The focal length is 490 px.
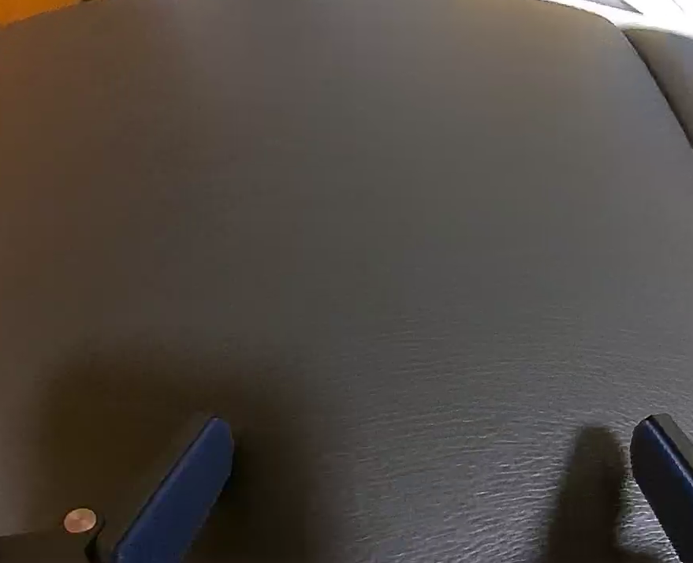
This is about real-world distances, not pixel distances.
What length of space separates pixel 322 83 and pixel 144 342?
15.5cm

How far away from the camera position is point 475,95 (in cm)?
22.2

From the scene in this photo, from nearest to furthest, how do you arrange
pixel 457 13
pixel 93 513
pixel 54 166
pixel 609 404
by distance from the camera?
pixel 93 513, pixel 609 404, pixel 54 166, pixel 457 13

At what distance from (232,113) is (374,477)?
177 mm

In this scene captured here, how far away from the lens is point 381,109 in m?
0.22

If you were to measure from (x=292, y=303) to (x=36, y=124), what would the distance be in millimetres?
214

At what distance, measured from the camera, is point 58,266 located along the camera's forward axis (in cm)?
16.9

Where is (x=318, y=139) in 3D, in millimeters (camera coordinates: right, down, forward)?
(-13, -61, 203)

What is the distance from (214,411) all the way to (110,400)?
0.117ft

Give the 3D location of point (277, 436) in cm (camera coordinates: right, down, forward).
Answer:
(-2.0, 4.2, 12.7)

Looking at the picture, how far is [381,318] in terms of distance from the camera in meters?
0.15

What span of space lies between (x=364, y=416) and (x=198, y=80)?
0.677ft

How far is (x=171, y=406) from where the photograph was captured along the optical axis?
0.437ft

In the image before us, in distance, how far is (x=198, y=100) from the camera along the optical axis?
0.755ft

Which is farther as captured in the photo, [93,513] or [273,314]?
[273,314]

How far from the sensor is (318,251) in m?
0.17

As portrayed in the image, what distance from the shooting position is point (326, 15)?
29.0cm

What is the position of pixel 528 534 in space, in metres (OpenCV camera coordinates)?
(0.044, 0.065, 0.105)

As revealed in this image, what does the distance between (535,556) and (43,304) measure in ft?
0.59

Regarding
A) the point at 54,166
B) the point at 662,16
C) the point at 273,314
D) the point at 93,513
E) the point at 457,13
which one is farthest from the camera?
the point at 662,16

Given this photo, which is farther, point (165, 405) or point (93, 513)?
point (165, 405)

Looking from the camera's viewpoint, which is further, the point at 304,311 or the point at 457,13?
the point at 457,13

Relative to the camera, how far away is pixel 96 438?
127 millimetres
